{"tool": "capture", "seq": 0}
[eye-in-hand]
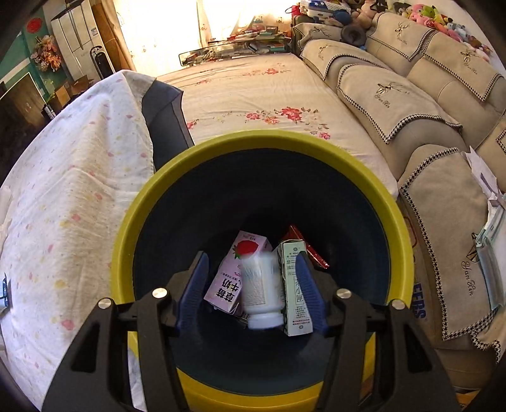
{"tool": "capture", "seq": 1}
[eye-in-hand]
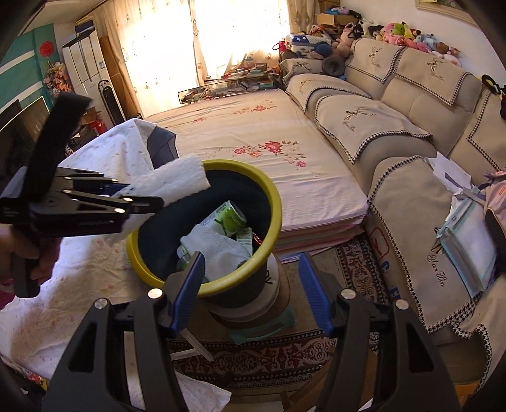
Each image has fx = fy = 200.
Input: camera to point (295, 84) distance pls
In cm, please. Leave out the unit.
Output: 145.2
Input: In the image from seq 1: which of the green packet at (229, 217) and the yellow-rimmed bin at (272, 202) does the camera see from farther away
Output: green packet
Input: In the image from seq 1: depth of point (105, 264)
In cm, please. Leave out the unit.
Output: 18.3
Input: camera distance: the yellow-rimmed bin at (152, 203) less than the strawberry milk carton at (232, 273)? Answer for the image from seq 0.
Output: Yes
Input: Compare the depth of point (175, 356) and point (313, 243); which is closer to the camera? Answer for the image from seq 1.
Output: point (175, 356)
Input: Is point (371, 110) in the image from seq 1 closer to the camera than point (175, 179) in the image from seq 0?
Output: No
